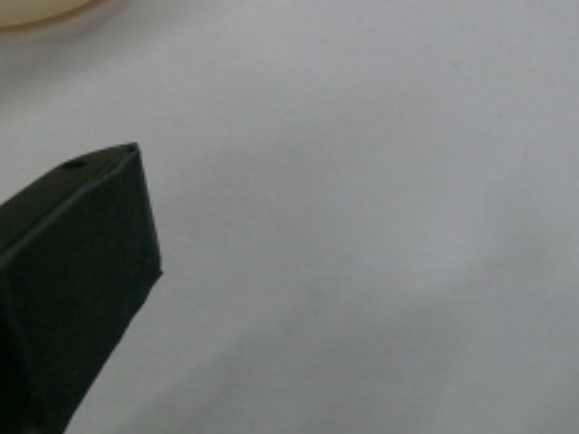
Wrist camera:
Question: what depth is the surface at (248,270) at
Answer: About 0.140 m.

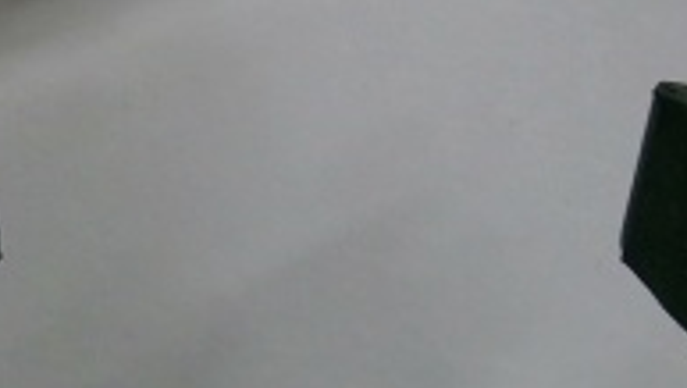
Question: what depth is the surface at (553,76) at
Answer: About 0.209 m.

